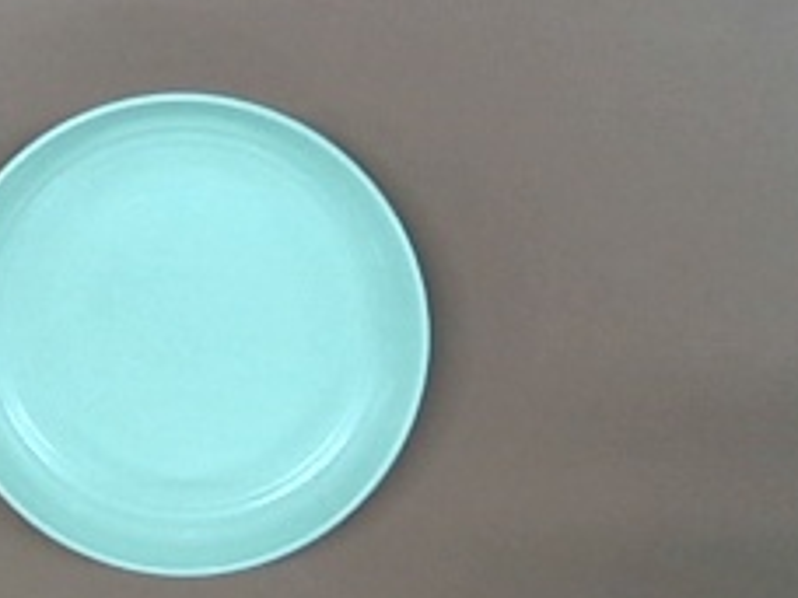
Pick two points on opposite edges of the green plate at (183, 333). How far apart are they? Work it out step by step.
Physical size ≈ 20.0 cm
Opposite edges: (185, 96), (185, 575)
Size in pixels = 575 - 96 = 479 px
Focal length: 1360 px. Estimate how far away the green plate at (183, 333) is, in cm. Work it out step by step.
Depth = focal length × physical size / size in pixels = 1360 × 20.0 / 479 = 56.8 cm
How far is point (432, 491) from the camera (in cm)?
58.2
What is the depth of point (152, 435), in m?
0.58
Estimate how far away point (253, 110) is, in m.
0.54
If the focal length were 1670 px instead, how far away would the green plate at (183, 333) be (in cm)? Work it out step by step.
Depth = focal length × physical size / size in pixels = 1670 × 20.0 / 479 = 69.7 cm
